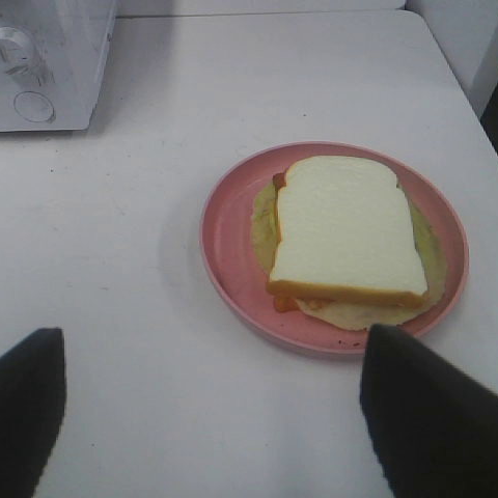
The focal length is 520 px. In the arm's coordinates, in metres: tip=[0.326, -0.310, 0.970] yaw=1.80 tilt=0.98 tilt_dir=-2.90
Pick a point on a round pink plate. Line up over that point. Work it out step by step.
Round pink plate: at (229, 233)
Where the gripper would land: below the image
Error right in the image ≈ 0.015 m
Error up in the image ≈ 0.205 m
Image right, in the arm's axes = (cos(yaw), sin(yaw)) = (cos(1.80), sin(1.80)) = (-0.227, 0.974)
Image up, in the arm's axes = (-sin(yaw), cos(yaw)) = (-0.974, -0.227)
Move = error right * image right + error up * image up = 0.015 * (-0.227, 0.974) + 0.205 * (-0.974, -0.227) = (-0.203, -0.032) m
Target = tip + move = (0.326, -0.310) + (-0.203, -0.032) = (0.123, -0.342) m
Distance to move = sqrt((-0.203)^2 + (-0.032)^2) = 0.206 m
Lined up already (within 0.02 m)? 0.206 >= 0.02, so no
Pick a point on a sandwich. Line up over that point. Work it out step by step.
Sandwich: at (344, 229)
Where the gripper would land: below the image
Error right in the image ≈ 0.099 m
Error up in the image ≈ 0.176 m
Image right, in the arm's axes = (cos(yaw), sin(yaw)) = (cos(1.80), sin(1.80)) = (-0.227, 0.974)
Image up, in the arm's axes = (-sin(yaw), cos(yaw)) = (-0.974, -0.227)
Move = error right * image right + error up * image up = 0.099 * (-0.227, 0.974) + 0.176 * (-0.974, -0.227) = (-0.194, 0.056) m
Target = tip + move = (0.326, -0.310) + (-0.194, 0.056) = (0.132, -0.254) m
Distance to move = sqrt((-0.194)^2 + 0.056^2) = 0.202 m
Lined up already (within 0.02 m)? 0.202 >= 0.02, so no
